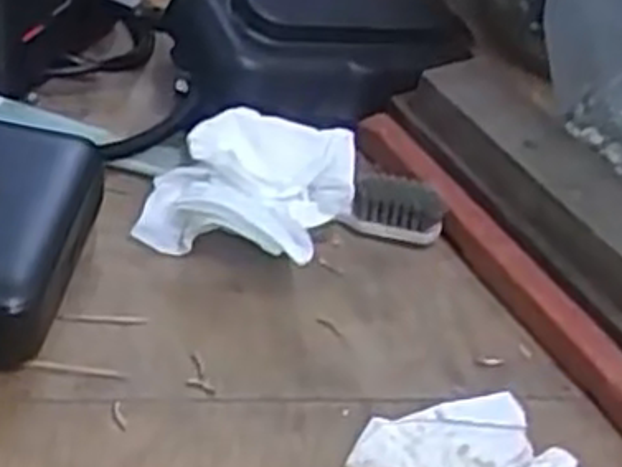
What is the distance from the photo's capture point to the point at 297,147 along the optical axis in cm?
32.5

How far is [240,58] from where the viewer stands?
335 mm

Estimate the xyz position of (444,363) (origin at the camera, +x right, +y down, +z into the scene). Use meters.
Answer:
(0.036, 0.035, 0.299)

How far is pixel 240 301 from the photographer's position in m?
0.309

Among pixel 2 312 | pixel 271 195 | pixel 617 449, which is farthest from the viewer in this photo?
pixel 271 195

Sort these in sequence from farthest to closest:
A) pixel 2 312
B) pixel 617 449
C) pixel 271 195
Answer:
1. pixel 271 195
2. pixel 617 449
3. pixel 2 312

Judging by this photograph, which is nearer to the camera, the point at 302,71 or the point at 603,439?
the point at 603,439

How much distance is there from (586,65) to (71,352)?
0.625ft

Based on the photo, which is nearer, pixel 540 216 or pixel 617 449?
pixel 617 449

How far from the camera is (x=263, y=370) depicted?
0.947ft

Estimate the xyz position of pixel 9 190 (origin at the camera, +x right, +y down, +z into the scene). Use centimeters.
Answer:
(-8.1, -1.1, 29.1)

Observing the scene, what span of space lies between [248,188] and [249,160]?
0.010 meters

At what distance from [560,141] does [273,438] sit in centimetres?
13.3

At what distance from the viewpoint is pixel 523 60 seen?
16.21 inches

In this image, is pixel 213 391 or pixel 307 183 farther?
pixel 307 183

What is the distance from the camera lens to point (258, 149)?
325 millimetres

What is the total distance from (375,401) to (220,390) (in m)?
0.040

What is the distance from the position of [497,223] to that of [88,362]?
12.7cm

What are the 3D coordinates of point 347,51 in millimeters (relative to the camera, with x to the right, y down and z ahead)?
(12, -59, 353)

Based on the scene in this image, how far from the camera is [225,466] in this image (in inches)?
10.45

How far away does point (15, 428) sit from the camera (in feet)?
0.872

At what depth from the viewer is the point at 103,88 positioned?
14.61 inches

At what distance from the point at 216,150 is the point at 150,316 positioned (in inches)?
2.08
